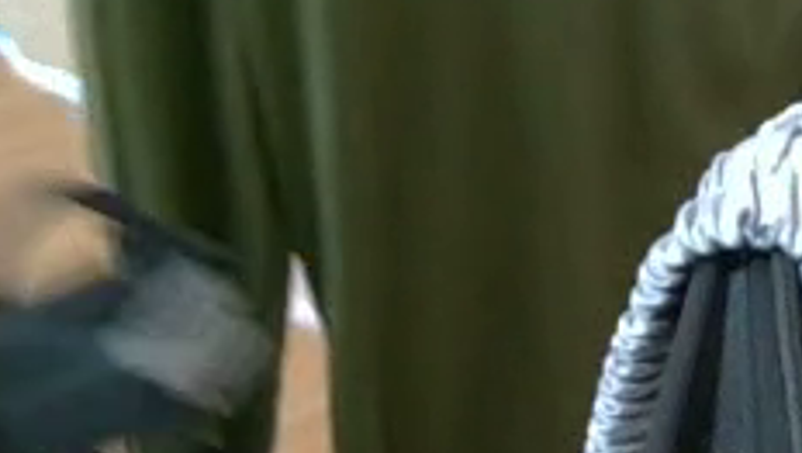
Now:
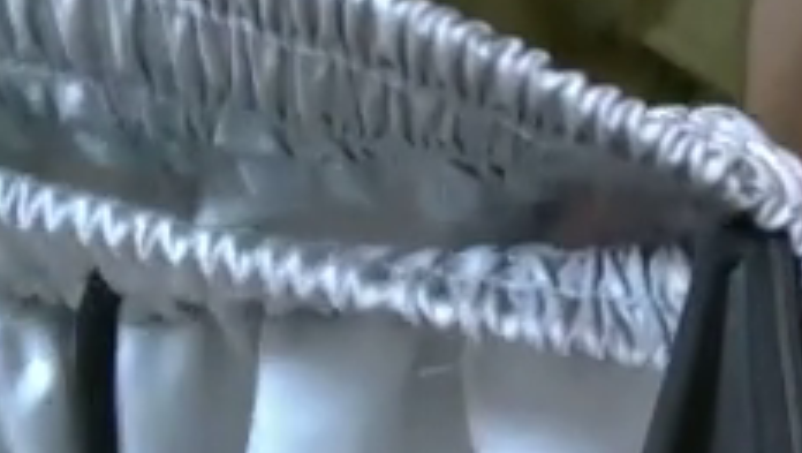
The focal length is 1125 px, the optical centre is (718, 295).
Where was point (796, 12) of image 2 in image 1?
out of view
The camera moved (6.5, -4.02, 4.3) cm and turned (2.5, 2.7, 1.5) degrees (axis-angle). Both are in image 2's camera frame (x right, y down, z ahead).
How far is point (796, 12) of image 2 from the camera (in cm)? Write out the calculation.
In image 1: out of view, so can't triangulate
Estimated depth ≈ 61.0 cm
